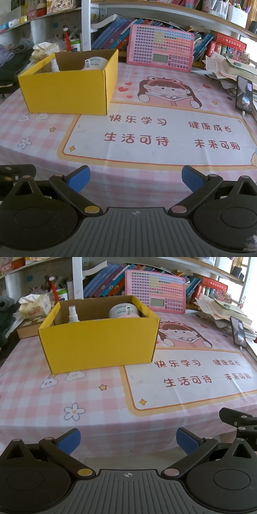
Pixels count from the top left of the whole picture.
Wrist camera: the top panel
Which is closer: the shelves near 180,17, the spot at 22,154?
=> the spot at 22,154
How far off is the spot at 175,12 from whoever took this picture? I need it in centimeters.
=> 56.6cm
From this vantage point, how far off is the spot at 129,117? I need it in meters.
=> 0.362m
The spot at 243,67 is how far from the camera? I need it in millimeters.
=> 467mm
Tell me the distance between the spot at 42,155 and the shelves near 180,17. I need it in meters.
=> 0.958m
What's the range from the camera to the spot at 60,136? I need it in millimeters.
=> 303mm
